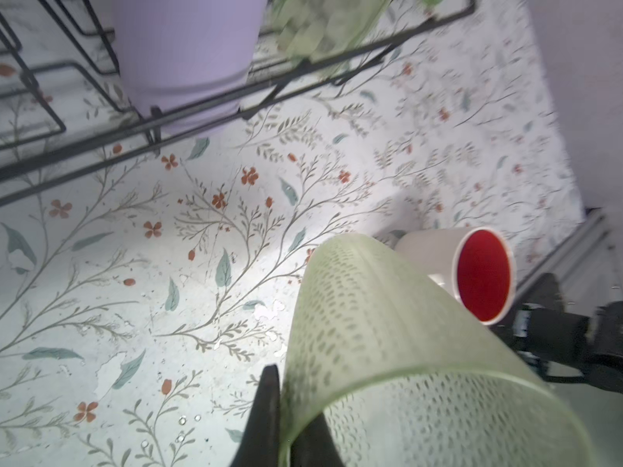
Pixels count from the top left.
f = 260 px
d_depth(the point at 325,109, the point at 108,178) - 90 mm.
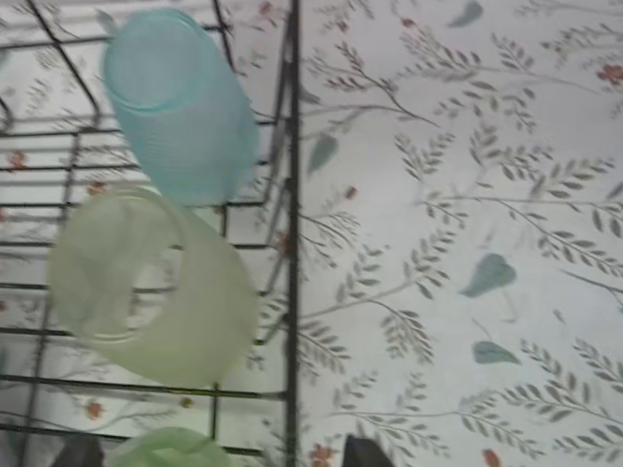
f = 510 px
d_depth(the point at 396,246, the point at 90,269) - 137 mm.
